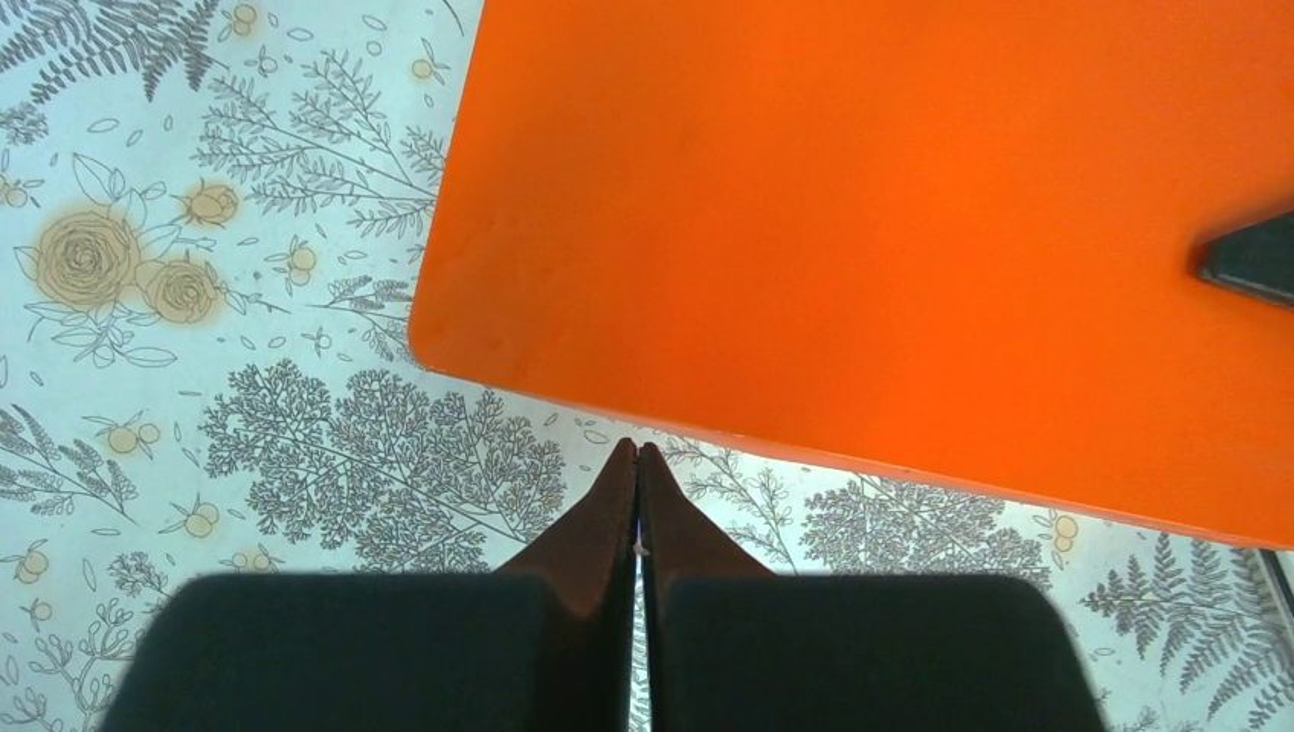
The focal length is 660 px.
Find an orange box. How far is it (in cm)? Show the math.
Pixel: (824, 224)
Edge pixels: (421, 273), (1192, 273)
Apparent size = 1192 - 421 = 771 px
Actual size ~ 24.8 cm
Depth = focal length * actual size / apparent size = 660 * 24.8 / 771 = 21.2 cm
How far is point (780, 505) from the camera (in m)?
0.290
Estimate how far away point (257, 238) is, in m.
0.278
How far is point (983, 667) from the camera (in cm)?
3.1
